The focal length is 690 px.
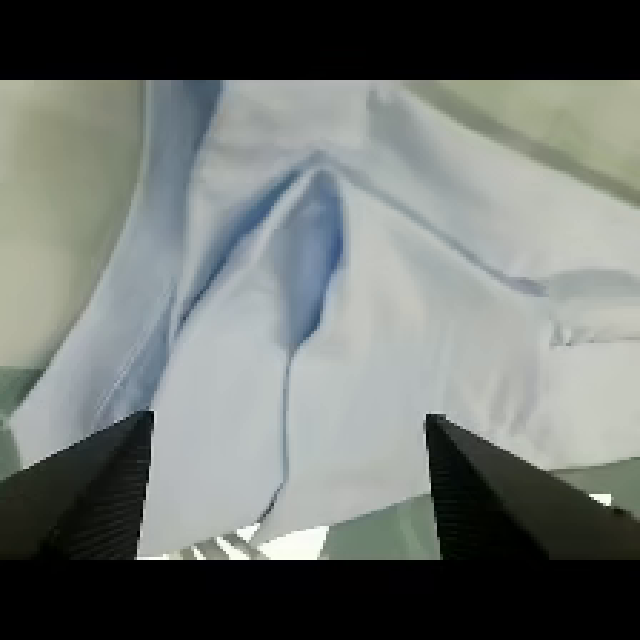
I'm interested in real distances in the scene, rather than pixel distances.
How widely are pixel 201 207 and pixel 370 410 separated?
147 millimetres

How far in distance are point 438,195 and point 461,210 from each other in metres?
0.02

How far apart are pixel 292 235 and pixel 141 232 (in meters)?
0.07

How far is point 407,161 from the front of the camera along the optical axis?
30.3 cm

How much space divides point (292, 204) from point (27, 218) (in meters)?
0.10

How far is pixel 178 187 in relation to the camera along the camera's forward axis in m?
0.24

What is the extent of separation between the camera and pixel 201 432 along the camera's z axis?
0.29m

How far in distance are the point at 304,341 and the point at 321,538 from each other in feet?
0.37

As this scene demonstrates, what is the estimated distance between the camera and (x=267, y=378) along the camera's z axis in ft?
0.99

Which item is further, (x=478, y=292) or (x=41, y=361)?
(x=478, y=292)

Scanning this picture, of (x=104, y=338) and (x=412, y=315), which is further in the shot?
(x=412, y=315)

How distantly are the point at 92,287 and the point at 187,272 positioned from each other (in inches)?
1.42

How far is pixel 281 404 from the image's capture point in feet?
1.02

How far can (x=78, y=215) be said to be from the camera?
22.5cm

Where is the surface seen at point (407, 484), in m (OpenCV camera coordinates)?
(0.061, 0.085, 0.382)

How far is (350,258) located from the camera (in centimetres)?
30.5

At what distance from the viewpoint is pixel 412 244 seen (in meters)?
0.33

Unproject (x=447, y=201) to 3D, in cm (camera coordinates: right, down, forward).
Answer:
(7.1, -6.2, 32.7)

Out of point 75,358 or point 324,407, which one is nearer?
point 75,358

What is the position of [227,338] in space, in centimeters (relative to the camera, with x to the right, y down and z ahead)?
(-2.9, 0.3, 27.9)

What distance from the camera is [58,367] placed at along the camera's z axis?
23.7 cm
